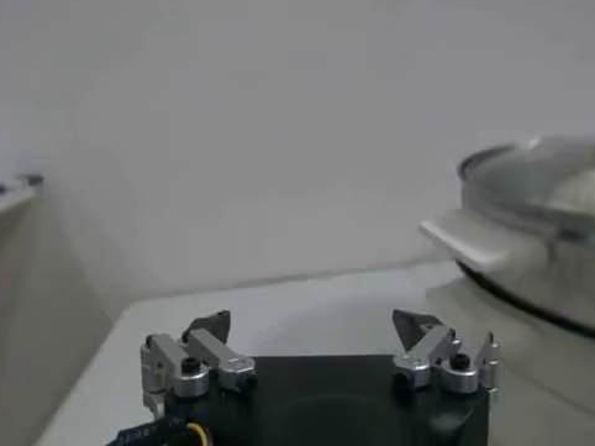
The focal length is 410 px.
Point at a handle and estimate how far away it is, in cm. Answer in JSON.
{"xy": [494, 248], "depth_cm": 24.8}
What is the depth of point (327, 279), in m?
0.655
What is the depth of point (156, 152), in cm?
60.9
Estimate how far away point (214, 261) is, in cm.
66.0
